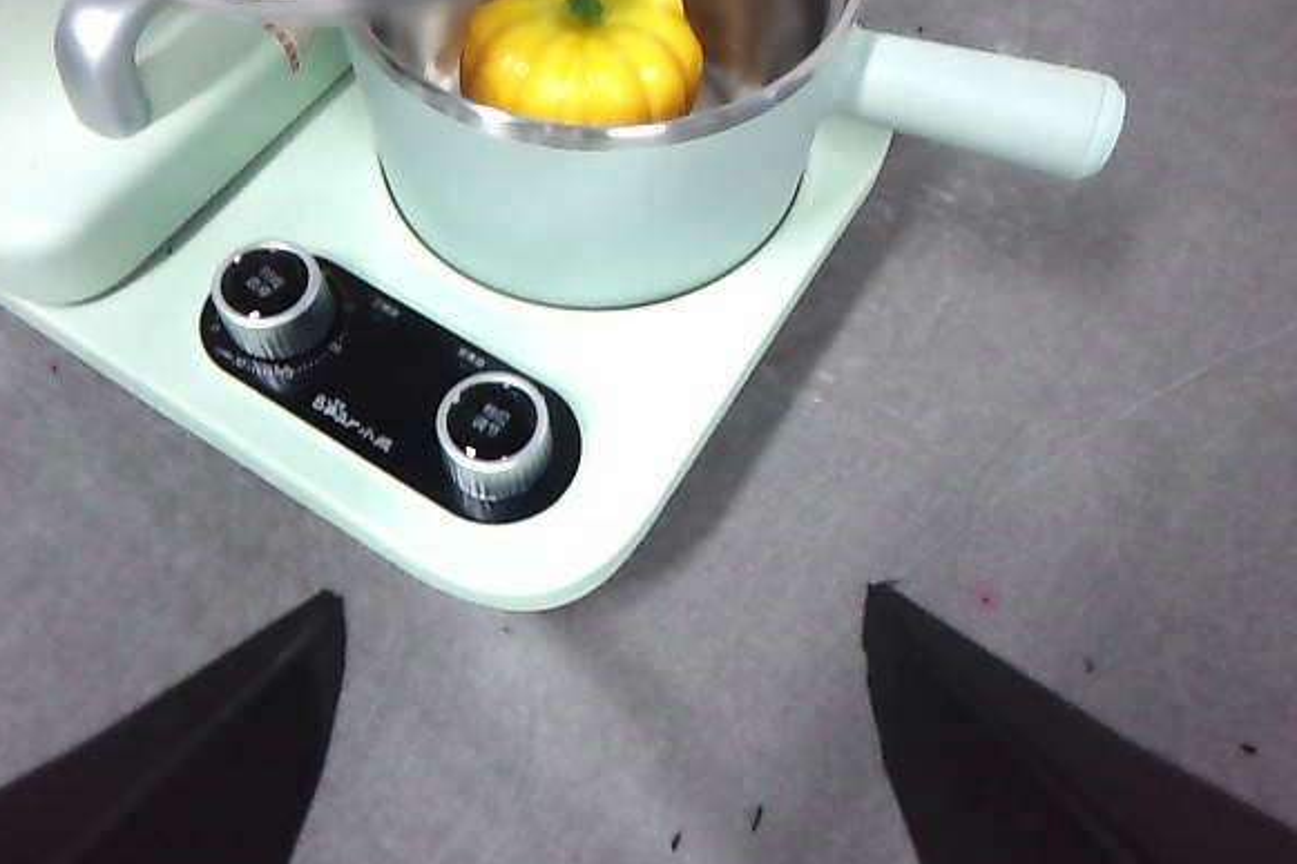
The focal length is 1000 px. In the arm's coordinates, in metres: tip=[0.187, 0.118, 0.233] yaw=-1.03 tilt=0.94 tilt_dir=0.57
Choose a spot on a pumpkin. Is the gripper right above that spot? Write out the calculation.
Pumpkin: pixel (583, 48)
Where the gripper would land: (622, 861)
Gap right in the picture ~ -0.010 m
Gap up in the picture ~ 0.219 m
Picture right, in the arm's axes = (cos(yaw), sin(yaw)) = (cos(-1.03), sin(-1.03)) = (0.515, -0.857)
Picture up, in the arm's axes = (-sin(yaw), cos(yaw)) = (0.857, 0.515)
Move = gap right * picture right + gap up * picture up = -0.010 * (0.515, -0.857) + 0.219 * (0.857, 0.515) = (0.183, 0.121) m
Goal = tip + move = (0.187, 0.118) + (0.183, 0.121) = (0.370, 0.239) m
Distance to move = sqrt(0.183**2 + 0.121**2) = 0.219 m
Lined up (within 0.02 m)? 0.219 >= 0.02, so no
